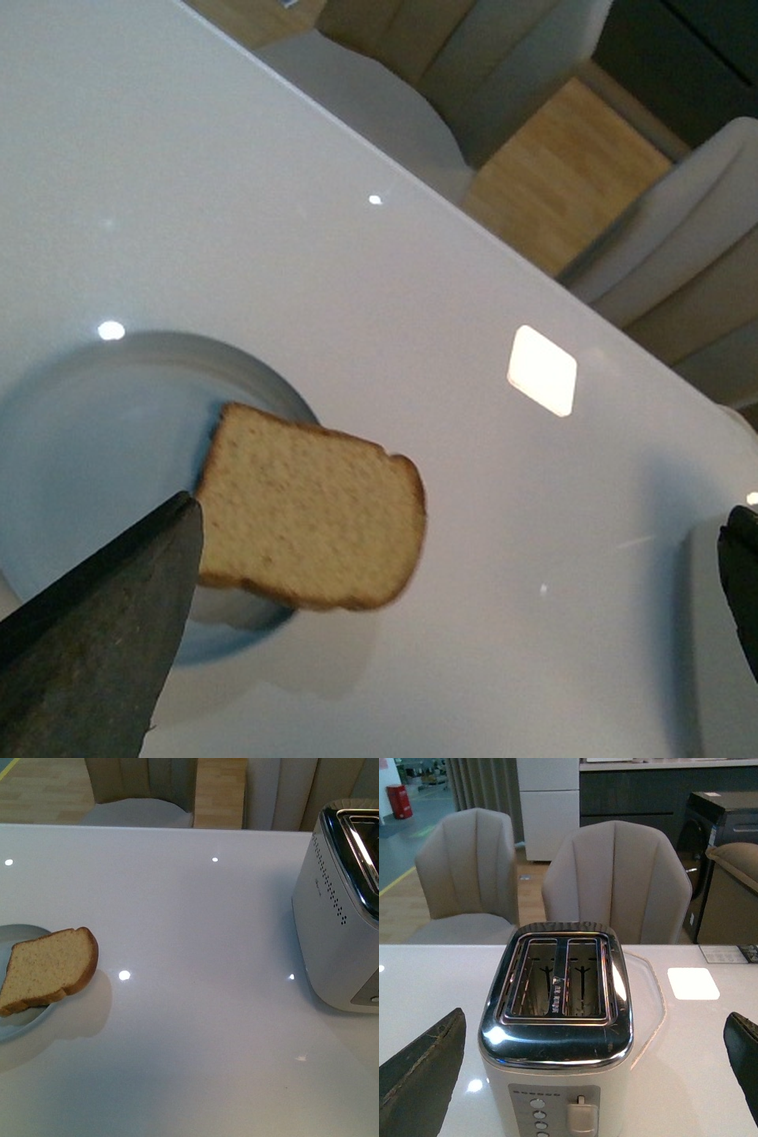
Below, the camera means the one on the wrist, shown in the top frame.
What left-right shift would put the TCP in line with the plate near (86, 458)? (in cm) left: 18.4
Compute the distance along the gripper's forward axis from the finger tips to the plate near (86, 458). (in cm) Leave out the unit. 20.7
